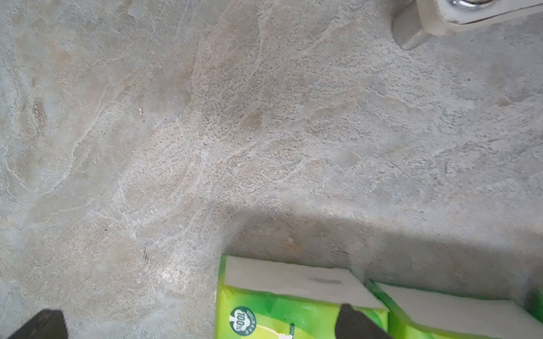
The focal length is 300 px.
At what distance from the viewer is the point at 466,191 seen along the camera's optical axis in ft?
0.821

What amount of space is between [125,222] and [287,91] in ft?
0.546

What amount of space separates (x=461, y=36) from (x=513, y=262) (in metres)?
0.153

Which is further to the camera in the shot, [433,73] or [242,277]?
[433,73]

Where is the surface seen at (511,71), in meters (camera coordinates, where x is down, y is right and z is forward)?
(-0.065, 0.160, 0.245)

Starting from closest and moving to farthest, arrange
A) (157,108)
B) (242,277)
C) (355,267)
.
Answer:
(242,277)
(157,108)
(355,267)

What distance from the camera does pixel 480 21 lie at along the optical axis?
17.7cm

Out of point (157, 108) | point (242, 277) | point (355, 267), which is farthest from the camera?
point (355, 267)

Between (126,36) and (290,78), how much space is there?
138 millimetres

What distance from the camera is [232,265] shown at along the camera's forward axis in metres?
0.214

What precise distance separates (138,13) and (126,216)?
0.160 meters

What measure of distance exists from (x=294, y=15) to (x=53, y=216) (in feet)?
0.836

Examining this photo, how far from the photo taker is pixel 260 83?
233 millimetres

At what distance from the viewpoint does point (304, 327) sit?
0.182 metres

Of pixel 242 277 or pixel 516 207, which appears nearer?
pixel 242 277

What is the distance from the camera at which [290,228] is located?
24.3 centimetres

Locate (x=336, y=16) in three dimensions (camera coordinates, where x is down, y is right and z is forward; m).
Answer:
(-0.108, 0.046, 0.233)

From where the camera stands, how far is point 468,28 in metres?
0.181

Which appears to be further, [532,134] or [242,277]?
[532,134]

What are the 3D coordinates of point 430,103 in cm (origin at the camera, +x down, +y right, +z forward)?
(-4.6, 11.0, 24.3)

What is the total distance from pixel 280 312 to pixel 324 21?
0.192 meters

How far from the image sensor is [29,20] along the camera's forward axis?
0.212 metres

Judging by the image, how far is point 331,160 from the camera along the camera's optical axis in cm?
24.1
